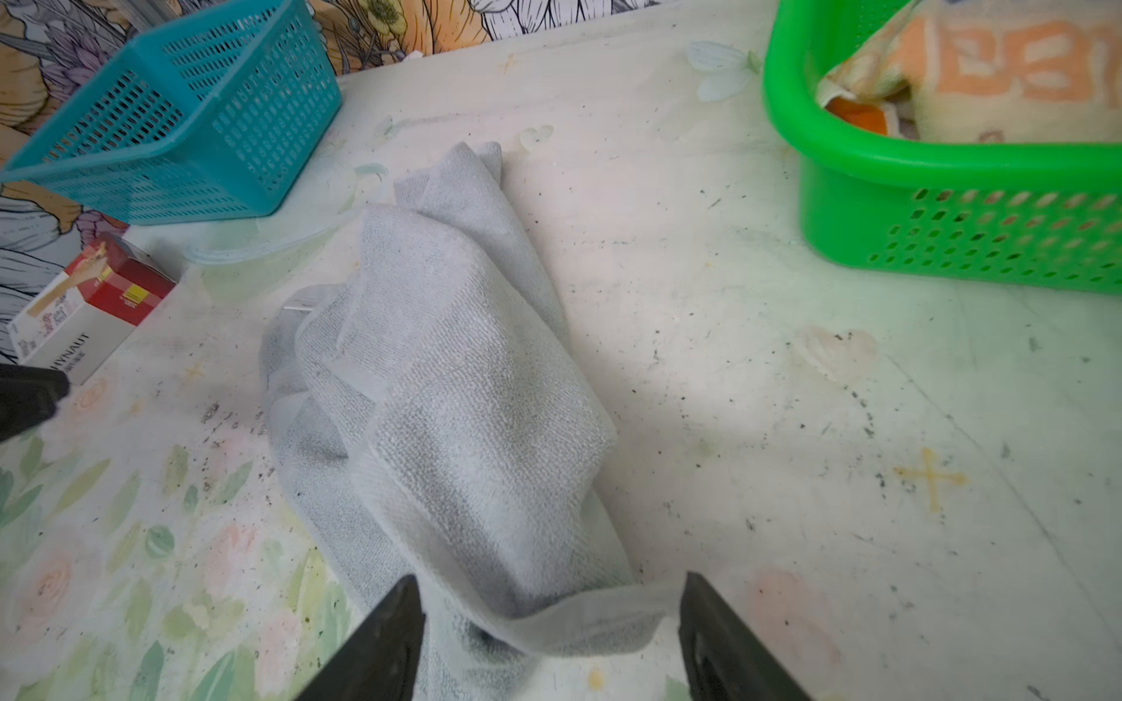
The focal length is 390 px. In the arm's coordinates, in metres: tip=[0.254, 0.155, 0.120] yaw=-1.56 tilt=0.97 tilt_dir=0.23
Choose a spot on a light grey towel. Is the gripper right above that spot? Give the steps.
Light grey towel: at (442, 434)
Where the gripper would land: (589, 592)
Gap right in the image ≈ -0.054 m
Gap up in the image ≈ 0.054 m
Image right, in the arm's axes = (cos(yaw), sin(yaw)) = (cos(-1.56), sin(-1.56)) = (0.011, -1.000)
Image up, in the arm's axes = (-sin(yaw), cos(yaw)) = (1.000, 0.011)
Move = gap right × image right + gap up × image up = -0.054 × (0.011, -1.000) + 0.054 × (1.000, 0.011) = (0.053, 0.055) m
Goal = tip + move = (0.254, 0.155) + (0.053, 0.055) = (0.307, 0.210) m
Distance to move = √(0.053² + 0.055²) = 0.076 m
Lined up (within 0.02 m)? 0.076 ≥ 0.02, so no
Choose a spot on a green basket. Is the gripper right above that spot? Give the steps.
Green basket: at (999, 212)
Where the gripper would land: (589, 592)
Gap right in the image ≈ 0.170 m
Gap up in the image ≈ 0.124 m
Image right, in the arm's axes = (cos(yaw), sin(yaw)) = (cos(-1.56), sin(-1.56)) = (0.011, -1.000)
Image up, in the arm's axes = (-sin(yaw), cos(yaw)) = (1.000, 0.011)
Move = gap right × image right + gap up × image up = 0.170 × (0.011, -1.000) + 0.124 × (1.000, 0.011) = (0.126, -0.169) m
Goal = tip + move = (0.254, 0.155) + (0.126, -0.169) = (0.380, -0.014) m
Distance to move = √(0.126² + (-0.169)²) = 0.211 m
Lined up (within 0.02 m)? 0.211 ≥ 0.02, so no
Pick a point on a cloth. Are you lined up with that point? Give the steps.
Cloth: at (1003, 71)
Where the gripper would land: (589, 592)
Gap right in the image ≈ 0.209 m
Gap up in the image ≈ 0.207 m
Image right, in the arm's axes = (cos(yaw), sin(yaw)) = (cos(-1.56), sin(-1.56)) = (0.011, -1.000)
Image up, in the arm's axes = (-sin(yaw), cos(yaw)) = (1.000, 0.011)
Move = gap right × image right + gap up × image up = 0.209 × (0.011, -1.000) + 0.207 × (1.000, 0.011) = (0.209, -0.207) m
Goal = tip + move = (0.254, 0.155) + (0.209, -0.207) = (0.463, -0.052) m
Distance to move = √(0.209² + (-0.207)²) = 0.294 m
Lined up (within 0.02 m)? 0.294 ≥ 0.02, so no
